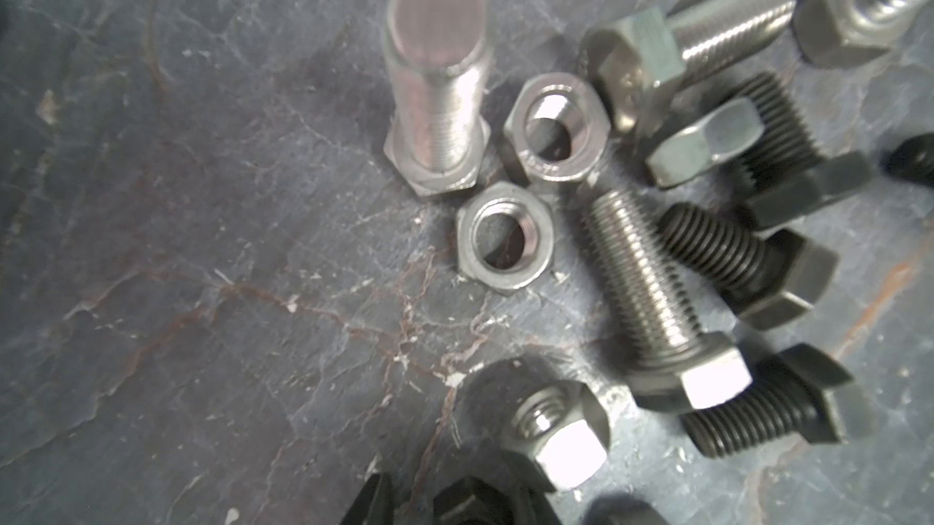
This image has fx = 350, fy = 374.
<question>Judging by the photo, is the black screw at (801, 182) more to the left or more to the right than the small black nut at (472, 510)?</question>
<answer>right</answer>
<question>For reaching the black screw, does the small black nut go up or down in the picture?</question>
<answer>up</answer>
